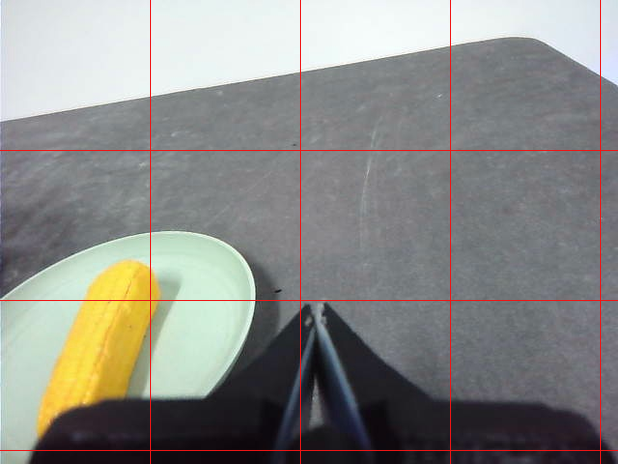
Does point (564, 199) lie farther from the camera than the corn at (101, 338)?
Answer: Yes
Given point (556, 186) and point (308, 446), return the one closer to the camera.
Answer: Point (308, 446)
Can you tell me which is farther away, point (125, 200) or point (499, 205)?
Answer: Point (125, 200)
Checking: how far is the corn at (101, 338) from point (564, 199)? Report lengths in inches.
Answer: 13.6 inches
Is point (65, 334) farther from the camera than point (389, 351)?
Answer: Yes
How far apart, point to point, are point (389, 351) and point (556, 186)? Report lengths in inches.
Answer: 8.5 inches
